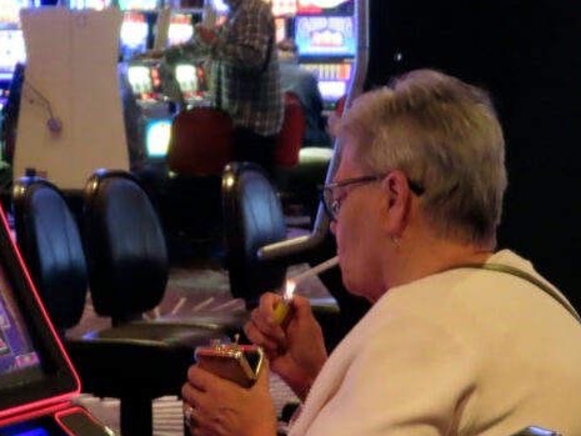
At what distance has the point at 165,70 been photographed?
10.8 meters

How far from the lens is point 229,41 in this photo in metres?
8.35

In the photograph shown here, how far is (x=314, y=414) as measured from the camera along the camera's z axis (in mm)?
1709

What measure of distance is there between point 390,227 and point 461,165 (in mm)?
111

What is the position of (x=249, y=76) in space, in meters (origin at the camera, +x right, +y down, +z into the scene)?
(-0.23, -0.79, 8.50)

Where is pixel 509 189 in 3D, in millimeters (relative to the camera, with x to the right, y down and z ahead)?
(655, -86, 4530)

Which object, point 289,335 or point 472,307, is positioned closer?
point 472,307

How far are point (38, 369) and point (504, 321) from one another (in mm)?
845

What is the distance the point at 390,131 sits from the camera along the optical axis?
1765mm

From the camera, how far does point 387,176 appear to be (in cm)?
175

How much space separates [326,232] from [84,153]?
415cm

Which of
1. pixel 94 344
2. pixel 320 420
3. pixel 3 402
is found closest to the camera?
pixel 320 420

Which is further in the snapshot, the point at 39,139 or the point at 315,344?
the point at 39,139

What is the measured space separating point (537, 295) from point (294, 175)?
818cm

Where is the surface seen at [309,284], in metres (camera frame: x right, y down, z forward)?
(0.10, 0.36, 8.17)

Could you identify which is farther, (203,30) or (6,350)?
(203,30)

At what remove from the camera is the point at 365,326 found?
167cm

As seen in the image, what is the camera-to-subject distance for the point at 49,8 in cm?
829

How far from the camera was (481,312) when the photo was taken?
5.45 ft

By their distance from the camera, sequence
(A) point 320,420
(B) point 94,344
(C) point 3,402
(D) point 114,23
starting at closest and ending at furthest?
(A) point 320,420, (C) point 3,402, (B) point 94,344, (D) point 114,23

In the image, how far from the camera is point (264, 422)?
70.2 inches

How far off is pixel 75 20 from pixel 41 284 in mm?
4709

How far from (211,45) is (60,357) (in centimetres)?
634
